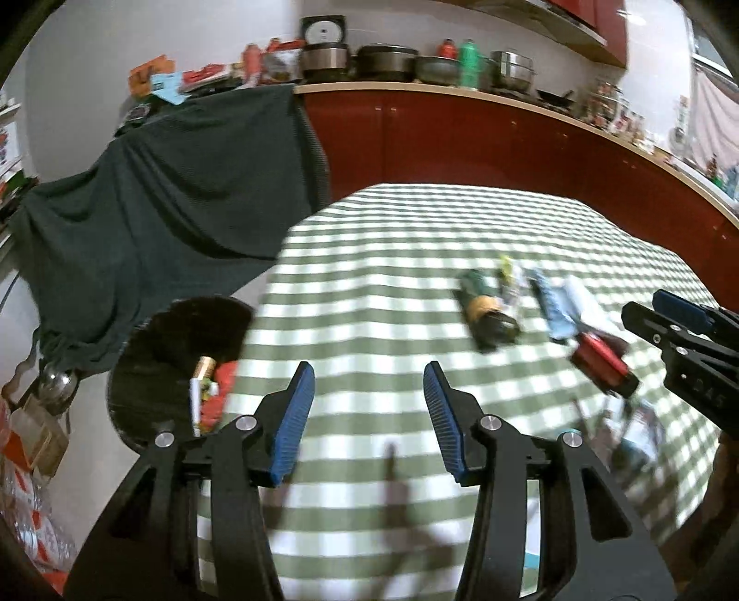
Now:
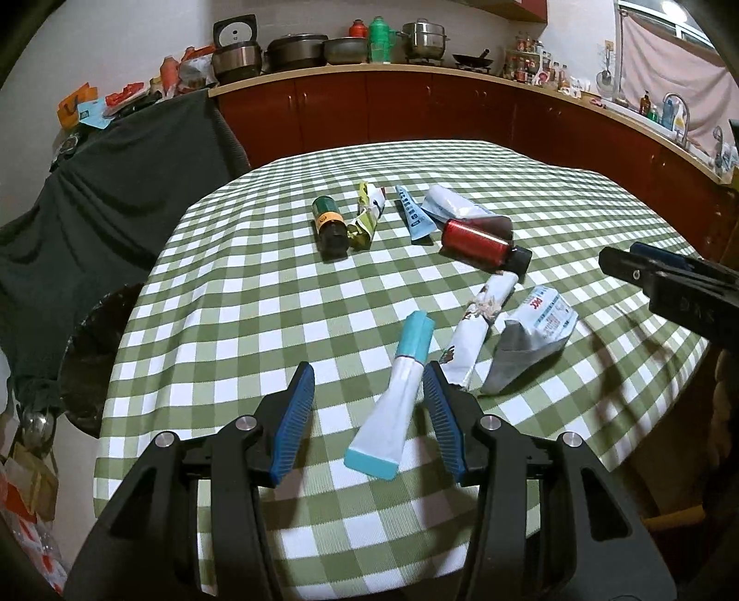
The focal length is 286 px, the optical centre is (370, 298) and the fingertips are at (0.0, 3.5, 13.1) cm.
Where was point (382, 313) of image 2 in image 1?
[535, 420]
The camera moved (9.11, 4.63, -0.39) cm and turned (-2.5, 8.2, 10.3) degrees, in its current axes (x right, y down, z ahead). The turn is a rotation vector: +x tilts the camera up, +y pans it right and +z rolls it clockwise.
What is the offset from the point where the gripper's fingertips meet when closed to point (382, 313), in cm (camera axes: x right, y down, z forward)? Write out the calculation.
Same point in image 1: (535, 420)
Lens distortion: too large to triangulate
Estimated depth ~ 17.7 cm
Right of the camera = (x - centre x) * depth / focal length = (382 - 370) * 17.7 / 286 = 0.7 cm
Down from the camera = (y - centre y) * depth / focal length = (313 - 298) * 17.7 / 286 = 0.9 cm
From the fingertips = (right, down, depth) - fingertips = (0.7, 0.9, 17.7) - (0.0, 3.5, 13.1) = (0.7, -2.6, 4.6) cm
Would the fingertips close on that exact spot? no
